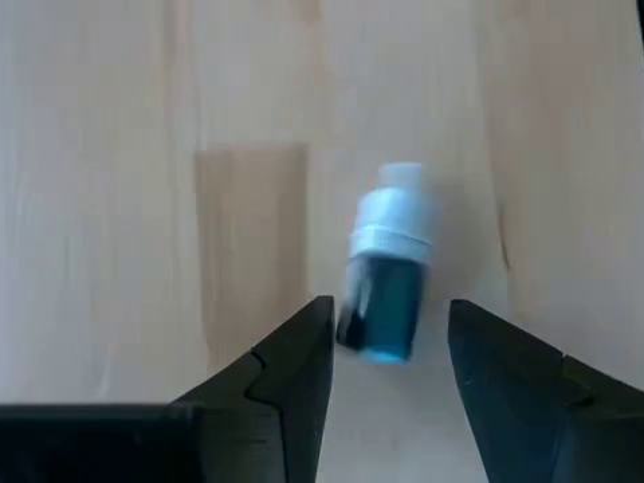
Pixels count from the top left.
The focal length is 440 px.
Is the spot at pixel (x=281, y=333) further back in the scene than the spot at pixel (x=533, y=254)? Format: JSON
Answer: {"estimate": false}
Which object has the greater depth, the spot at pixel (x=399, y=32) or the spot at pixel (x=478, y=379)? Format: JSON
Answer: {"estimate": "spot at pixel (x=399, y=32)"}
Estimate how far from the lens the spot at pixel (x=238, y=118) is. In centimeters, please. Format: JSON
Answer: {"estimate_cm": 12.0}
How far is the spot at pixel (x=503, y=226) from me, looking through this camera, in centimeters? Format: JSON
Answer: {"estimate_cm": 11.4}
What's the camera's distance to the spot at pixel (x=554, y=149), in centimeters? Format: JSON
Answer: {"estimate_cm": 11.5}
